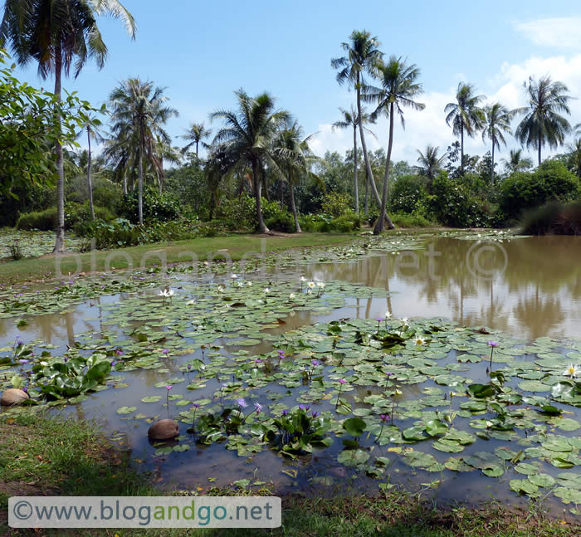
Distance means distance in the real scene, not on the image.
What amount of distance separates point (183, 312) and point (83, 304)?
2.32 m

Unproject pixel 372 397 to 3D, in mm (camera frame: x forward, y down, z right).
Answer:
(3561, 1036, 659)

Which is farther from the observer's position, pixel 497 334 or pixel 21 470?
pixel 497 334

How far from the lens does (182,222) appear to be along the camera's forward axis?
87.8 ft

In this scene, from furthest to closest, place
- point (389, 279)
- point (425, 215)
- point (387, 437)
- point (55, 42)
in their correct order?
point (425, 215) > point (55, 42) > point (389, 279) > point (387, 437)

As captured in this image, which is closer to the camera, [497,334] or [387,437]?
[387,437]

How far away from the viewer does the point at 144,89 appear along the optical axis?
29.0 metres

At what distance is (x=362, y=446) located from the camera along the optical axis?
2879 millimetres

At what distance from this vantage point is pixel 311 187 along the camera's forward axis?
136 feet

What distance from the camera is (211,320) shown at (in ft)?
19.6

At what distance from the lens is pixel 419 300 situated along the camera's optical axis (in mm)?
7375

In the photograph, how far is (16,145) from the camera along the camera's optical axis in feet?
9.54

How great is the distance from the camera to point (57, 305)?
7.52 m

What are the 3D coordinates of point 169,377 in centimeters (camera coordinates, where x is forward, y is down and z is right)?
(416, 102, -114)

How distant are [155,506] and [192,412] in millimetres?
1163

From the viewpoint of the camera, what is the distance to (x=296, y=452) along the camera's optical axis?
9.21 feet

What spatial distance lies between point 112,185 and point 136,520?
4463cm

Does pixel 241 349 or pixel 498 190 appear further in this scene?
pixel 498 190

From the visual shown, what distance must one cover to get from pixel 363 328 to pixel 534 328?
2.10 metres

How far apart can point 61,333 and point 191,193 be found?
31316 millimetres

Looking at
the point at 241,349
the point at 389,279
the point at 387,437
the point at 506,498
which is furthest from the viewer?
the point at 389,279

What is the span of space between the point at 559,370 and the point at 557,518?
213 centimetres

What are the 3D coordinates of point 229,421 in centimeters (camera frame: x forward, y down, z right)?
(318, 110, -44)
